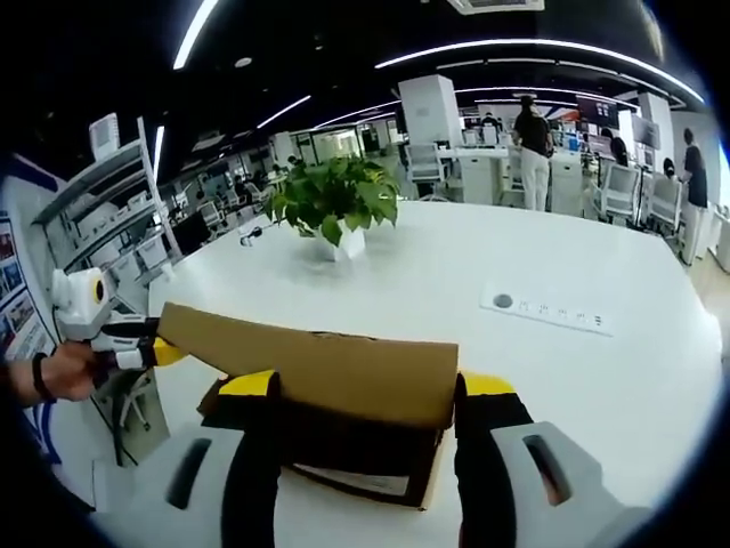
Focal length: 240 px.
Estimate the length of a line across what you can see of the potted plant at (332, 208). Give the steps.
True size ≈ 24.9 cm
Edge pixels: (313, 238), (365, 161)
Size in pixels = sqrt((365 - 313)^2 + (238 - 161)^2) = 93 px
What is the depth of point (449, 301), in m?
0.45
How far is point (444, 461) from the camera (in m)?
0.20
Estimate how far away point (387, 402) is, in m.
0.10
